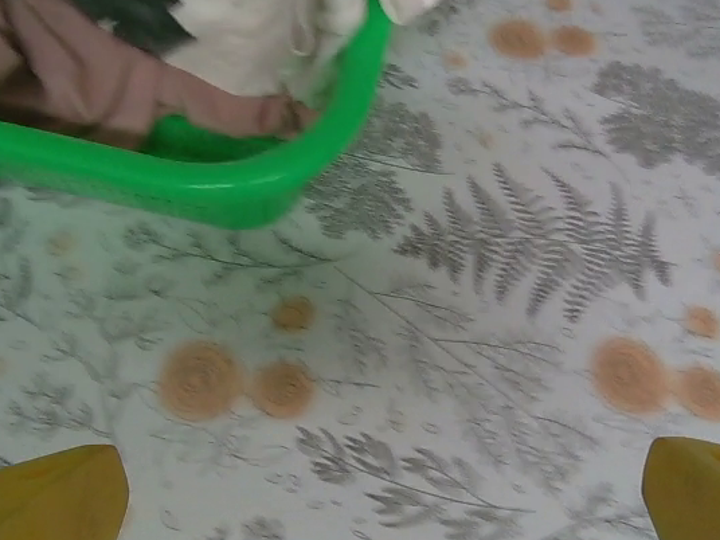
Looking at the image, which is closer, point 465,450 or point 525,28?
point 465,450

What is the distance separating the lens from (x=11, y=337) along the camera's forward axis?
0.257 m

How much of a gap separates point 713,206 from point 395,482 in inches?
9.99

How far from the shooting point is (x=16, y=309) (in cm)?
26.3

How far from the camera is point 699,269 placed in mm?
293

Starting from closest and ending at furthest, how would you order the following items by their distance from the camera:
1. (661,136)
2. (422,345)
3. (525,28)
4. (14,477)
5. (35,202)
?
(14,477)
(422,345)
(35,202)
(661,136)
(525,28)

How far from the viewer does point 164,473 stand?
0.771 ft

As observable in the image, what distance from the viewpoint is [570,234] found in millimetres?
298

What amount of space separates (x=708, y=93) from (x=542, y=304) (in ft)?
0.698

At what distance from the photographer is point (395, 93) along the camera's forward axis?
13.22 inches

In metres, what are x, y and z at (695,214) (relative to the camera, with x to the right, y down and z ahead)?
(0.203, -0.034, 0.309)

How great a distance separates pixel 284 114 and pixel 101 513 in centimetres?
24.2

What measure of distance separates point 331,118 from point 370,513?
17.0cm

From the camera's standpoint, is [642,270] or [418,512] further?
[642,270]

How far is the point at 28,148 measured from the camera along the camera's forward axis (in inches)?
7.60

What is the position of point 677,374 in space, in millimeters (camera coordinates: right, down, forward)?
(166, 54, 266)

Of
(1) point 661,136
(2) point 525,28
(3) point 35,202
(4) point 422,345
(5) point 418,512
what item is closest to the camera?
(5) point 418,512

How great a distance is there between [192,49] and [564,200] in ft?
0.768

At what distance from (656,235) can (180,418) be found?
0.279 m

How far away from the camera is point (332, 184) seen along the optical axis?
30.4cm

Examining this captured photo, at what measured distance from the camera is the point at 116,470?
9.3 cm

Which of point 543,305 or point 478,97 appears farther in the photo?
point 478,97

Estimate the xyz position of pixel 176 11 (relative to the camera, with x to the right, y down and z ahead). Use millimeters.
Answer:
(-108, -152, 310)
